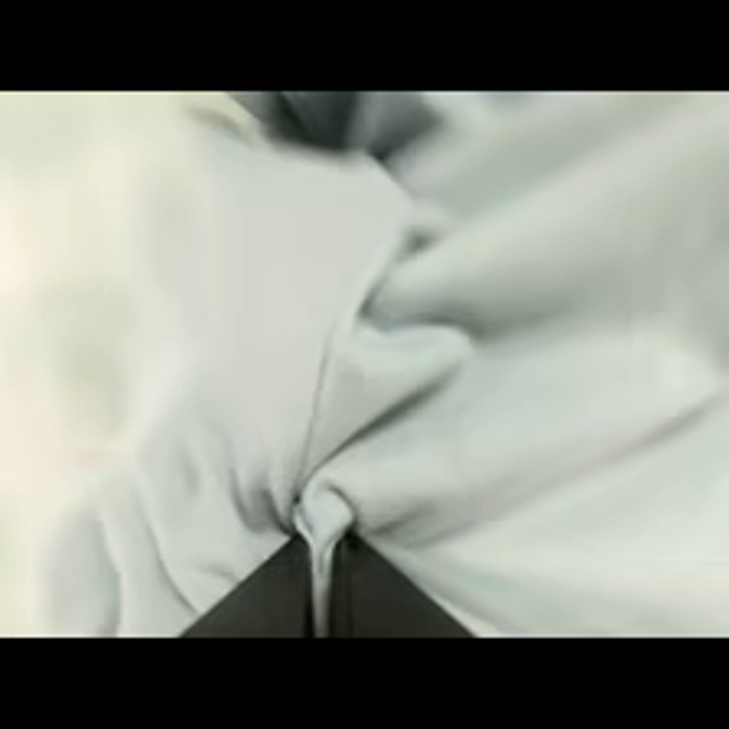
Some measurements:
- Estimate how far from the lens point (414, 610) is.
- Approximately 0.142 m
